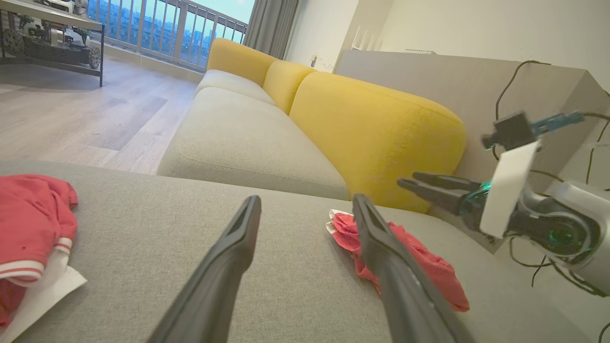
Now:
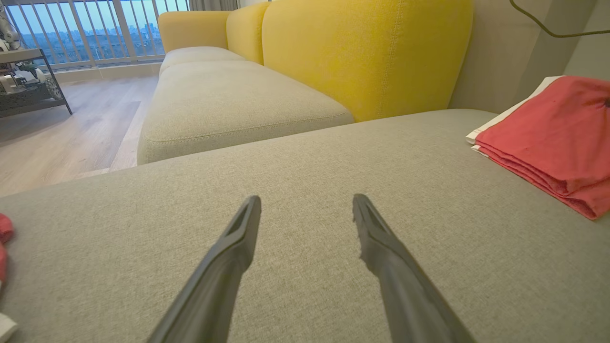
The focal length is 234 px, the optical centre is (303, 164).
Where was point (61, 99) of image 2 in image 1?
[98, 71]
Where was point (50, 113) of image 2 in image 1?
[81, 78]
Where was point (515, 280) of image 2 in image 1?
out of view
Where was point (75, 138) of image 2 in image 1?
[96, 111]
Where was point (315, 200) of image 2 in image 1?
[305, 261]
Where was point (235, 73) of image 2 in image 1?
[264, 117]
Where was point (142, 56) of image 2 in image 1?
[184, 61]
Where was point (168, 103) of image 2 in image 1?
[204, 126]
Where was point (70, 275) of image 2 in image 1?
[123, 256]
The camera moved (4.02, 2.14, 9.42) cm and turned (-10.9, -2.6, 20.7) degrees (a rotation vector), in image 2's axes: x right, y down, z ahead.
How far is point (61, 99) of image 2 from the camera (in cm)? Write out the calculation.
In image 1: (98, 71)
Lens distortion: too large to triangulate
Depth by eye ~ 166.6 cm
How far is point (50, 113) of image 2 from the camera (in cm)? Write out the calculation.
In image 1: (81, 78)
Lens distortion: too large to triangulate
Depth by eye ~ 170.1 cm
